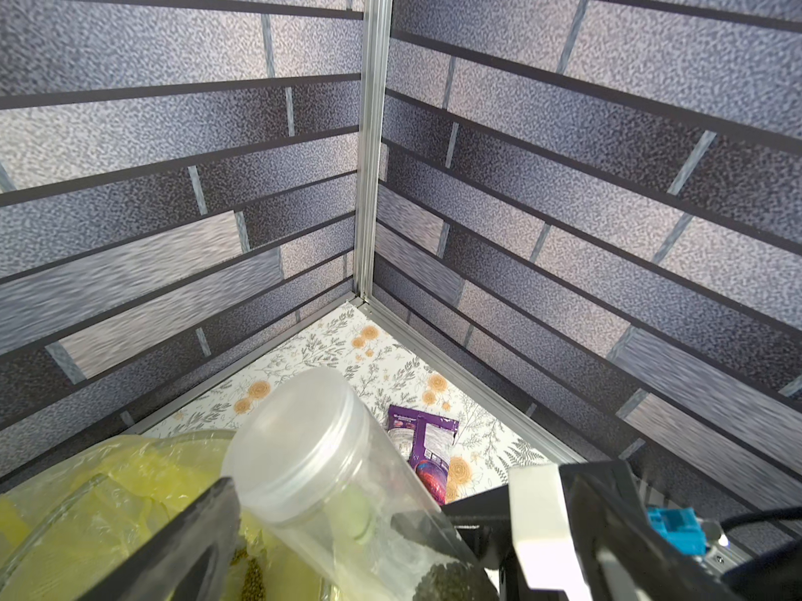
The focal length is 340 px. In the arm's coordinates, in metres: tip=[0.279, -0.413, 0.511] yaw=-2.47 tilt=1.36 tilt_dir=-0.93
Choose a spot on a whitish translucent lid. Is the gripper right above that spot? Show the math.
Whitish translucent lid: pixel (299, 443)
Going straight down, the gripper lands at: (384, 558)
Offset right in the picture ≈ -0.033 m
Offset up in the picture ≈ 0.018 m
Picture right, in the arm's axes = (cos(yaw), sin(yaw)) = (cos(-2.47), sin(-2.47)) = (-0.783, -0.622)
Picture up, in the arm's axes = (-sin(yaw), cos(yaw)) = (0.622, -0.783)
Move = offset right × picture right + offset up × picture up = -0.033 × (-0.783, -0.622) + 0.018 × (0.622, -0.783) = (0.037, 0.006) m
Goal = tip + move = (0.279, -0.413) + (0.037, 0.006) = (0.316, -0.407) m
Length of the move = √(0.037² + 0.006²) = 0.037 m
Lined up (within 0.02 m)? 0.037 ≥ 0.02, so no
